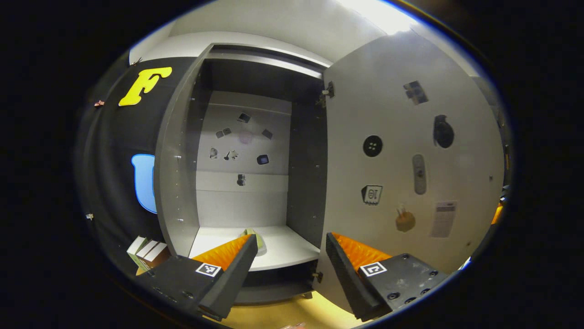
What's the length of the vector from the grey cabinet @ column 175, row 183 to the spot at pixel column 217, row 103?
Answer:
About 40.5 centimetres apart.
Say which is more distant from the camera: the spot at pixel column 183, row 140 or the spot at pixel column 365, row 225.
Answer:
I'd go with the spot at pixel column 183, row 140.
So how far away from us is the spot at pixel column 299, row 249 in this picture?
Answer:
Close to 35.5 centimetres.
Out of the spot at pixel column 359, row 153 and the spot at pixel column 217, row 103, which is closer in?
Answer:
The spot at pixel column 359, row 153 is nearer the lens.
between the grey cabinet @ column 175, row 183 and the spot at pixel column 219, row 146 which is further from camera
Answer:
the spot at pixel column 219, row 146
distance from camera to the spot at pixel column 199, row 77?
Answer:
It's 25.9 centimetres away.
